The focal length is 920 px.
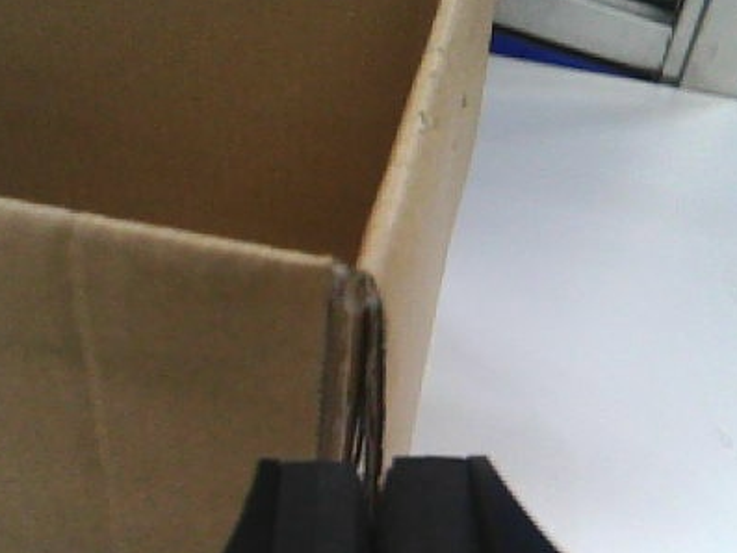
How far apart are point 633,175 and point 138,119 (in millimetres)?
346

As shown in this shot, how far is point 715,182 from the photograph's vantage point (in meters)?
0.643

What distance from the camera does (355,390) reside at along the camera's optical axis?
0.167 m

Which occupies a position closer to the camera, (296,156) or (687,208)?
(296,156)

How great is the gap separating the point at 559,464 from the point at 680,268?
0.181 m

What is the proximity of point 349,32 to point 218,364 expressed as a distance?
0.907 ft

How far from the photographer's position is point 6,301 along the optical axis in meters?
0.176

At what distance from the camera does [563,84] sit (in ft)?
2.365

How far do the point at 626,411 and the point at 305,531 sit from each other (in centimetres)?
42.1

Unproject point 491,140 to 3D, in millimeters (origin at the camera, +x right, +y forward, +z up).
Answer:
(87, 655, 97)

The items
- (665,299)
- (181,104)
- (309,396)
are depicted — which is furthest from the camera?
(665,299)

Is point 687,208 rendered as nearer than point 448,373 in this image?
No

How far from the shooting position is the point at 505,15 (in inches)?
28.65

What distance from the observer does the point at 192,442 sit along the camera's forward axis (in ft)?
0.626

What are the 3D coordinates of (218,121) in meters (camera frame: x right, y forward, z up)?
(-0.076, 0.463, 0.078)

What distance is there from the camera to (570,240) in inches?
23.07

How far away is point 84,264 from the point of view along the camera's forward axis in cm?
16.8

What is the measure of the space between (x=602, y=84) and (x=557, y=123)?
0.240ft

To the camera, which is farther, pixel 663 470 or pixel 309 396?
pixel 663 470

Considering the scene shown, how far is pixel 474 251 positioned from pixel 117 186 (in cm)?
21.6

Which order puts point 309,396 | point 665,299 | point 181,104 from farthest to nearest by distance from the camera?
point 665,299 > point 181,104 > point 309,396

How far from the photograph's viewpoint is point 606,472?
0.457m

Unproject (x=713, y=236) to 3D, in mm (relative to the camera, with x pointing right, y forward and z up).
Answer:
(222, 599, 26)
